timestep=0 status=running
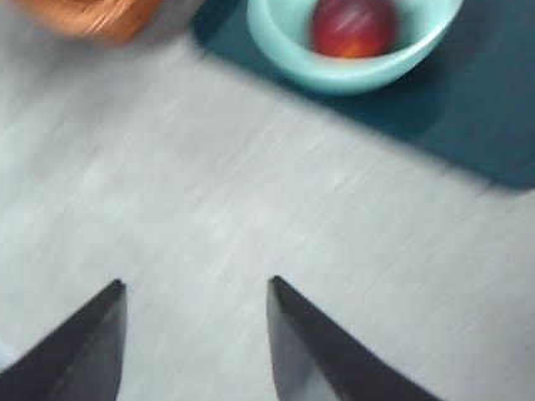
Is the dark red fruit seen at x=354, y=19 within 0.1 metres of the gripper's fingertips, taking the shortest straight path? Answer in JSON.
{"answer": false}

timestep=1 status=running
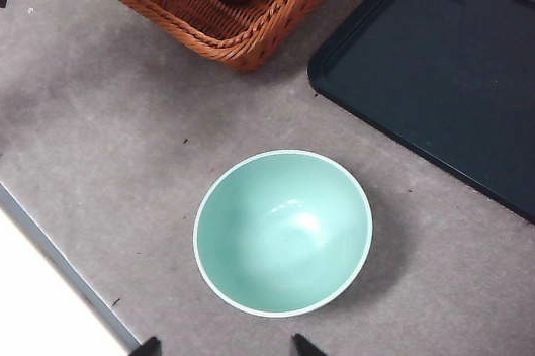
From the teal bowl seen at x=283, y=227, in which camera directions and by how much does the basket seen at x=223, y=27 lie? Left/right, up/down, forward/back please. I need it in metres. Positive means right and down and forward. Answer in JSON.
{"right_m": -0.048, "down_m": -0.197, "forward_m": 0.083}

